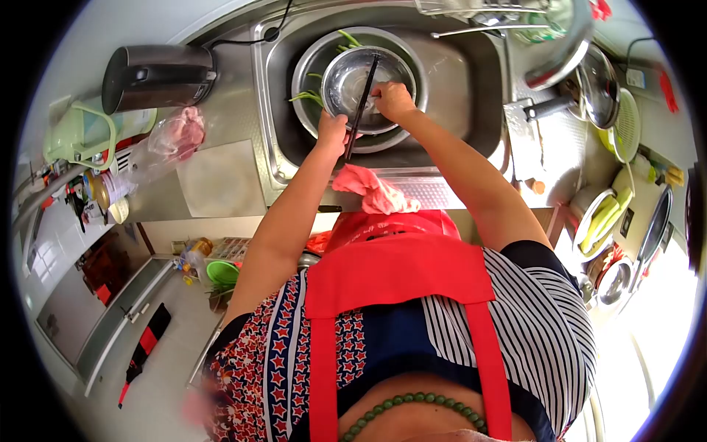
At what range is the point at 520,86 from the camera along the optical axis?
33.3 centimetres

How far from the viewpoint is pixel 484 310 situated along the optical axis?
17.3 centimetres

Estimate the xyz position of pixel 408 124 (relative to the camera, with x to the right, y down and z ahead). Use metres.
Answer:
(0.088, -0.172, 0.373)

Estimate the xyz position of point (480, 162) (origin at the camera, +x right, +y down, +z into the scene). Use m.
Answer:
(0.183, -0.087, 0.299)

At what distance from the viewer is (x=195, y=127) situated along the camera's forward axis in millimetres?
419

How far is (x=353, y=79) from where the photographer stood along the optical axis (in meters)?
0.46

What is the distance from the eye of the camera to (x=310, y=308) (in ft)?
0.72

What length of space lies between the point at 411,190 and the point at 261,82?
0.41 meters

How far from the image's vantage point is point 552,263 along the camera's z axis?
175 mm

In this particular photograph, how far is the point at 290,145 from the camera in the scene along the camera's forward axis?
20.41 inches

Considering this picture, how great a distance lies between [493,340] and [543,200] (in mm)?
535

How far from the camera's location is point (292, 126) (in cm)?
53.5

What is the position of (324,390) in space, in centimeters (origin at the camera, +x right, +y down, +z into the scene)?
(-2.7, 13.3, 13.9)

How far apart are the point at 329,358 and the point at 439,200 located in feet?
1.36

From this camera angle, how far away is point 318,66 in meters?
0.47

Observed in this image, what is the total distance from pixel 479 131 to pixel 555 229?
1.339 feet
